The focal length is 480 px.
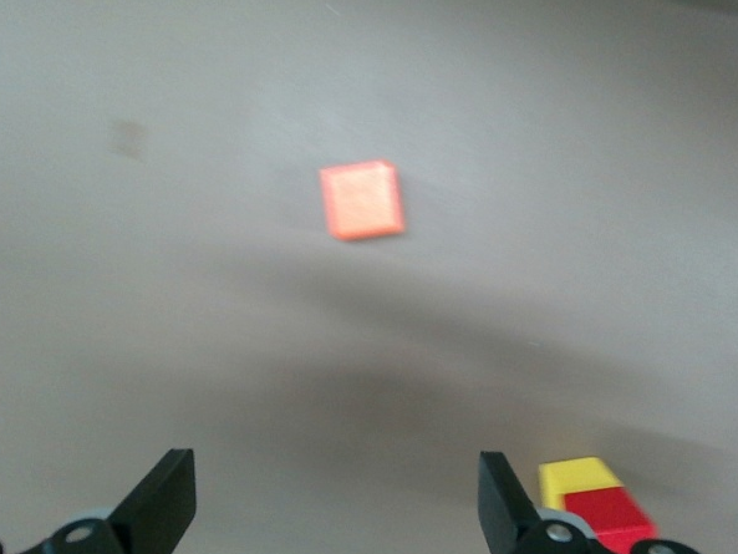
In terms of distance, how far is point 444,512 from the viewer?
433mm

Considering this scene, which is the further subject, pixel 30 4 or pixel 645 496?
pixel 645 496

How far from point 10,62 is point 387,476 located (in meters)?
0.47

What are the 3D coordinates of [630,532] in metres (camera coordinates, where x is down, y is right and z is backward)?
(0.177, 0.181, -0.331)

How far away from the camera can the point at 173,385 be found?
0.42 m

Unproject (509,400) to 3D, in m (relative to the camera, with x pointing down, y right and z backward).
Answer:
(0.106, 0.121, -0.415)

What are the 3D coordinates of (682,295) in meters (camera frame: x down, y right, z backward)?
(0.015, 0.259, -0.395)

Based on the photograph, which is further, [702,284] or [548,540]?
[702,284]

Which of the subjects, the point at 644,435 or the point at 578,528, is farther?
the point at 644,435

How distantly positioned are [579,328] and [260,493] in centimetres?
31.7

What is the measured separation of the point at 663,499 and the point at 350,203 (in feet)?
1.24

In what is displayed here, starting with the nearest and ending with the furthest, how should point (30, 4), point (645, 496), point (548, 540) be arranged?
1. point (548, 540)
2. point (30, 4)
3. point (645, 496)

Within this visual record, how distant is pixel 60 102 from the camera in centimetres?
38.8

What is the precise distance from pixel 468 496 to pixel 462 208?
25.5 centimetres

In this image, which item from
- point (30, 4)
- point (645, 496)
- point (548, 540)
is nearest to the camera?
point (548, 540)

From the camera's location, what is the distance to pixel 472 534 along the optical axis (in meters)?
0.43

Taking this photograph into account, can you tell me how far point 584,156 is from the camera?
1.252ft

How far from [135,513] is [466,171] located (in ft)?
1.10

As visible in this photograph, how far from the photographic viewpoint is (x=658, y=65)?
1.214 feet

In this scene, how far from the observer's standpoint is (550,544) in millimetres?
99

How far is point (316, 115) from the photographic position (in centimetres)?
38.3

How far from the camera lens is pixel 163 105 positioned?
38.6cm

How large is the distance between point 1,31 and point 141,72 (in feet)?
0.37
